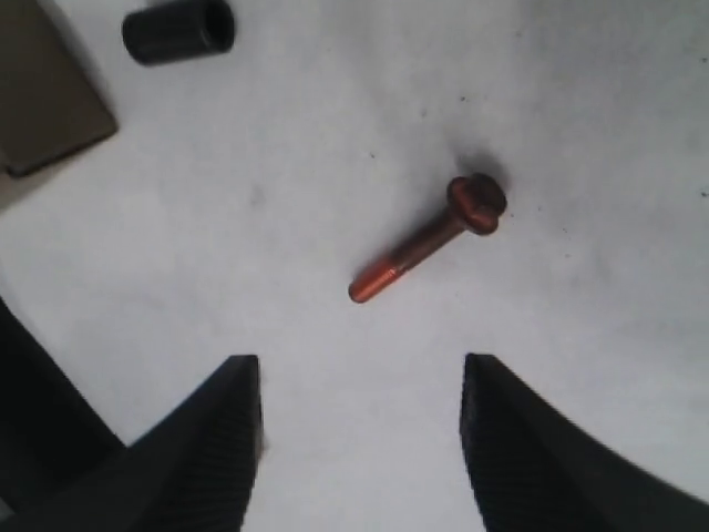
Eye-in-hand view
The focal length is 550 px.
What distance is the spot at (514, 507) from the camera at? Tell me briefly.
Estimated at 86 mm.
So how far away from us is the spot at (462, 165) in this picture? Tell me briefly.
178 mm.
Estimate the distance from the camera to the spot at (238, 181). Tell me briefly.
Looks like 217 mm.
Guess how far the spot at (316, 37) is from the lens. Answer in a sentence.
It's roughly 176 mm from the lens.
Does the camera see the spot at (633, 114) at a greater distance than the spot at (376, 491)?
no
Straight-line distance, the spot at (633, 114) to the spot at (530, 125)? Answer in a sentence.
My estimate is 27 mm.
